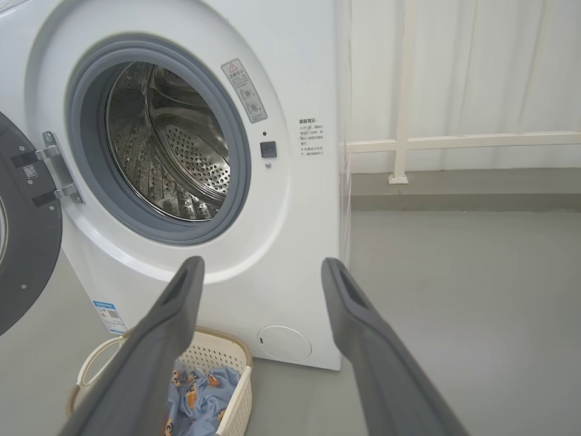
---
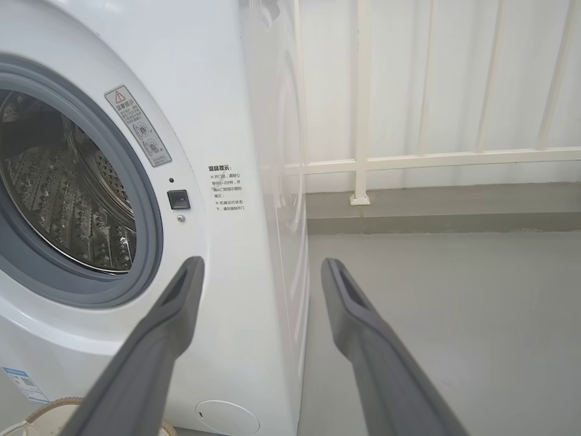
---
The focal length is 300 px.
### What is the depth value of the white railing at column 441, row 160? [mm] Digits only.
1191

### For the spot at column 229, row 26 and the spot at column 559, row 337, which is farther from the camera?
spot at column 559, row 337

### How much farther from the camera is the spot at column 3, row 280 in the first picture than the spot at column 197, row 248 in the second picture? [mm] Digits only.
97

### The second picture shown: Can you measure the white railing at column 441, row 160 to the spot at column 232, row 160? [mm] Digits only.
1112

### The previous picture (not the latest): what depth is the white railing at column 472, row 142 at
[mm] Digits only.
1247

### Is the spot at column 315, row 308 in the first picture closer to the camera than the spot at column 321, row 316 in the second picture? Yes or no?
yes

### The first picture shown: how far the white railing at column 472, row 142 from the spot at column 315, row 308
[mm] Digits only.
1069

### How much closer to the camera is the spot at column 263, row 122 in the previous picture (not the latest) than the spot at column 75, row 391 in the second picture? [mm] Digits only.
76

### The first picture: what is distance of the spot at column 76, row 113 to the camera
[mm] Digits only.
465

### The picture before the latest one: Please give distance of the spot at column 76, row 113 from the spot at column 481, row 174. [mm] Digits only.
1424

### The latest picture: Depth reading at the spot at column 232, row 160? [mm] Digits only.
272

